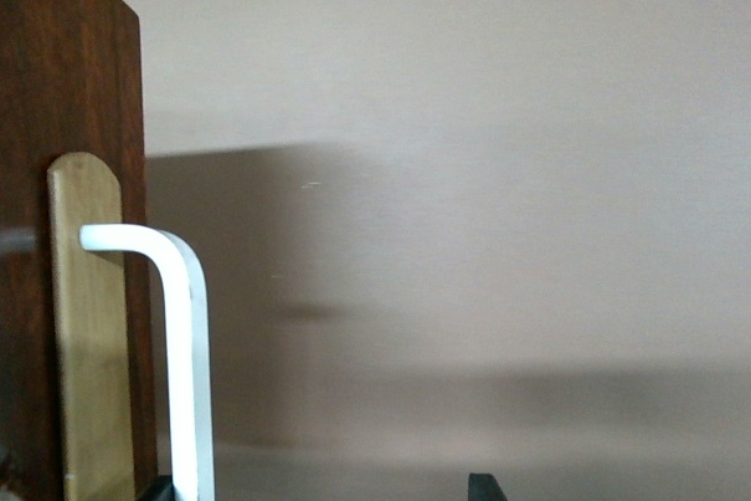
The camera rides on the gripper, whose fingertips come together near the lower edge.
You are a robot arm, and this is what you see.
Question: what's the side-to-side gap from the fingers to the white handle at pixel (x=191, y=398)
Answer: 3.6 centimetres to the left

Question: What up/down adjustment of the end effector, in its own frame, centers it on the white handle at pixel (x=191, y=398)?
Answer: 3.8 centimetres up

